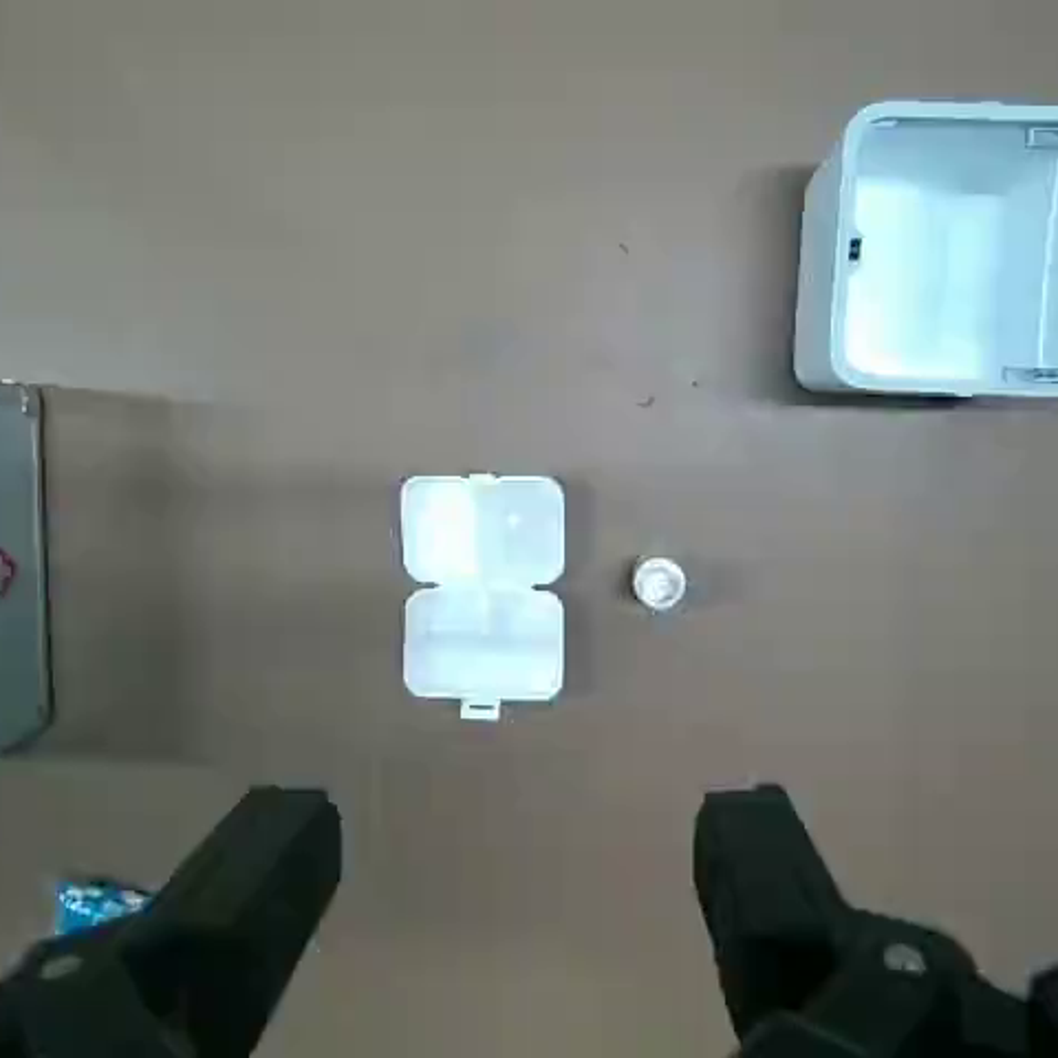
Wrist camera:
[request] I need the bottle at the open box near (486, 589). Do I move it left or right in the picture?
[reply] left
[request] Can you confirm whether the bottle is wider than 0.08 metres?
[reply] No
